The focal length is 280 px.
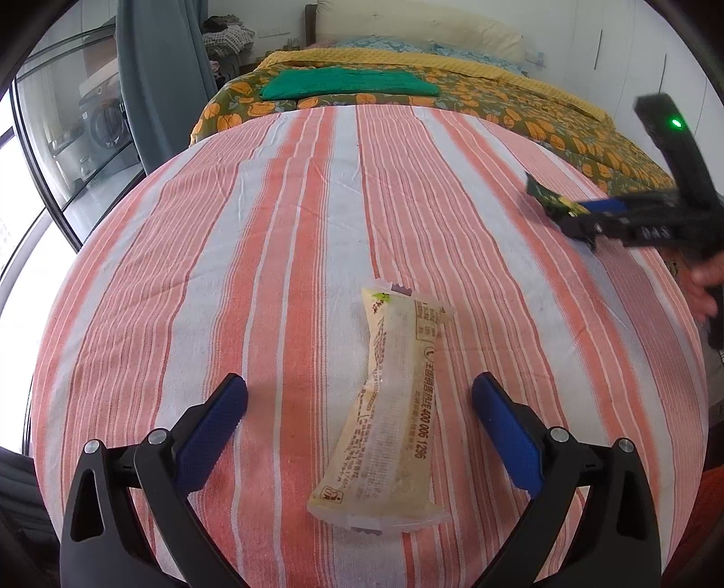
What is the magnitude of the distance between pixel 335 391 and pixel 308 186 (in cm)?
15.9

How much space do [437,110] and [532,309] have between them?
0.37 metres

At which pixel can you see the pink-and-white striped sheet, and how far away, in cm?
(271, 225), 17.2 cm

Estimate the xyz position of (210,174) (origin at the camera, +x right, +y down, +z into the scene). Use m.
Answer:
(-0.145, -0.124, 0.217)

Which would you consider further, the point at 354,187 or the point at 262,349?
the point at 354,187

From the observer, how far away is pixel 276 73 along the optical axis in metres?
0.49

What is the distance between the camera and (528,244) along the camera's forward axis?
170mm

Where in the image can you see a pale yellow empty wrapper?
(393,407)

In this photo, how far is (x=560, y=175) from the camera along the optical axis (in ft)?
0.86

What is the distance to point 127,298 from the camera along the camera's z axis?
0.14 m

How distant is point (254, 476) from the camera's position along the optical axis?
88 mm

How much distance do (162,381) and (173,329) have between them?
30mm

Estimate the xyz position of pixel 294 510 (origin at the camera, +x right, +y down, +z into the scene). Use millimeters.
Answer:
(-25, 78, 81)

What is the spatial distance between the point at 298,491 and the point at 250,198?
0.644ft

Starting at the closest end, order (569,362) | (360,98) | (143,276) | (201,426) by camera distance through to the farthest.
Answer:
(201,426) → (569,362) → (143,276) → (360,98)

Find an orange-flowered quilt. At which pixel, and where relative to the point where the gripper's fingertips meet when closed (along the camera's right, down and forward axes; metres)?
[543, 118], offset (0.434, -0.476, 0.312)

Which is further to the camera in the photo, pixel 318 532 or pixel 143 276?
pixel 143 276

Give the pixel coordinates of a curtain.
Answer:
(150, 91)

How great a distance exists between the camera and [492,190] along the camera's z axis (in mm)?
211

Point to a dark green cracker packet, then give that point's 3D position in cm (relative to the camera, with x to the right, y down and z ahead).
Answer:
[545, 196], at (16.0, -9.3, 18.9)

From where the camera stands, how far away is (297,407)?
0.349 feet

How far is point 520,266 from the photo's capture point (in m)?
0.16

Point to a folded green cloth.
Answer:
[348, 83]
